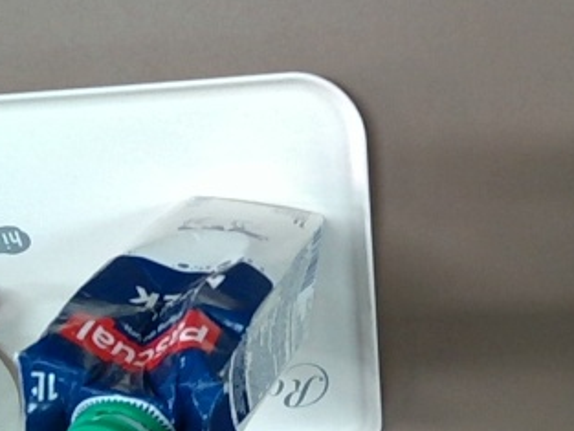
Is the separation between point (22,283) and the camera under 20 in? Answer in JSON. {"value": true}
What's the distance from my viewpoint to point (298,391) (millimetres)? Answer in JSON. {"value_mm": 390}
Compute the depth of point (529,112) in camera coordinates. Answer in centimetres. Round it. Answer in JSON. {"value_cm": 34}
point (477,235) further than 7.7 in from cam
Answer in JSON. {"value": true}
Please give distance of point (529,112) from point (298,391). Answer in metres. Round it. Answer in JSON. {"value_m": 0.19}
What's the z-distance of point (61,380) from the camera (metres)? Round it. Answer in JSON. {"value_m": 0.20}
